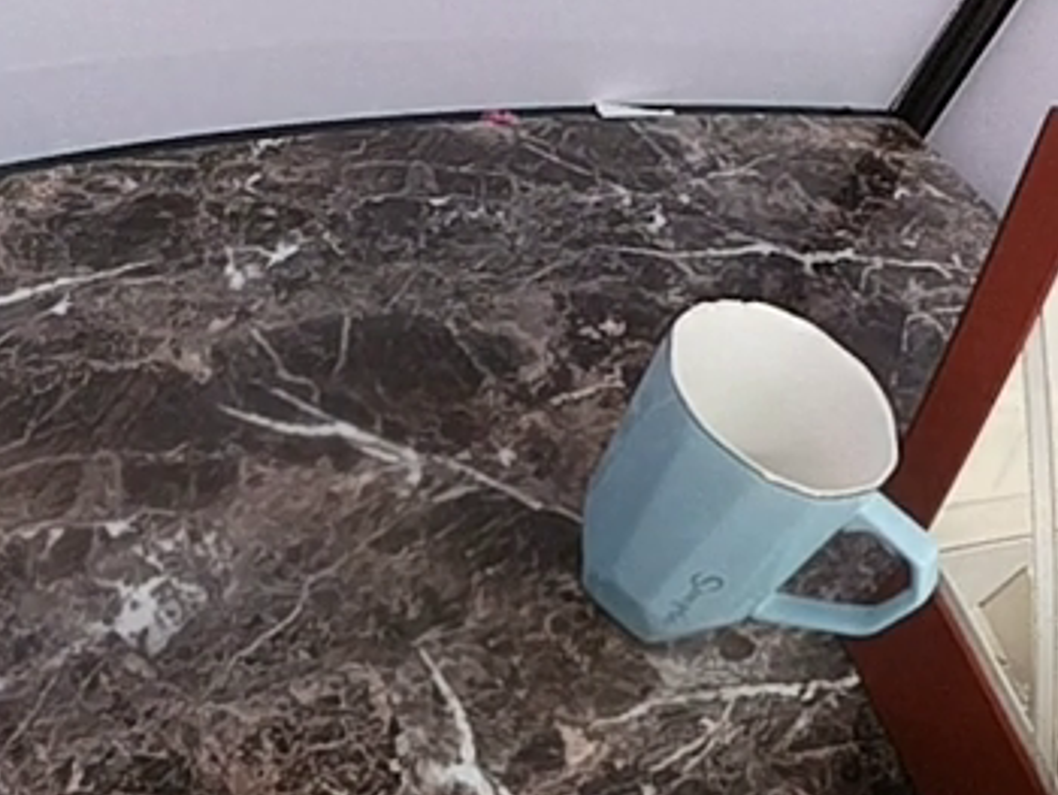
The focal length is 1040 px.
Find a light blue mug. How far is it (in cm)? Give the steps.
Position in the image: (778, 433)
Edges: (595, 475), (894, 463)
Size in the image = √((894 − 595)² + (475 − 463)²) = 299 px
True size ≈ 9.9 cm
Depth = focal length × true size ÷ size in the image = 1040 × 9.9 ÷ 299 = 34.4 cm
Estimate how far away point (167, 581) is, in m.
0.330
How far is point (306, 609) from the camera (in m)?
0.344
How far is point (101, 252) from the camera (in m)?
0.405
